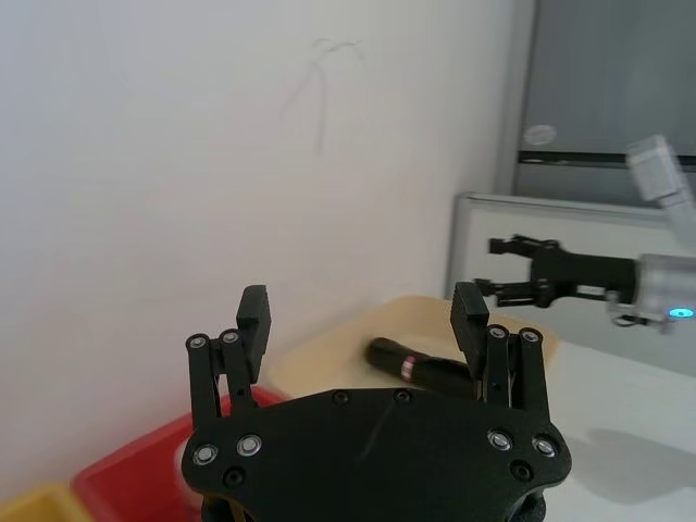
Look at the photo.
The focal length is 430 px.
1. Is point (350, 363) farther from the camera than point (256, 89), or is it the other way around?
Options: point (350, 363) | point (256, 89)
point (350, 363)
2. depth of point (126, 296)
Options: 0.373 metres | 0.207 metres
0.373 metres
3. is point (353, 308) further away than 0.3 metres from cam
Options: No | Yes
Yes
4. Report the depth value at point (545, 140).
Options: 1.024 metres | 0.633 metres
1.024 metres
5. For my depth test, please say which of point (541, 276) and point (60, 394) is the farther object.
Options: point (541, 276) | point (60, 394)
point (541, 276)
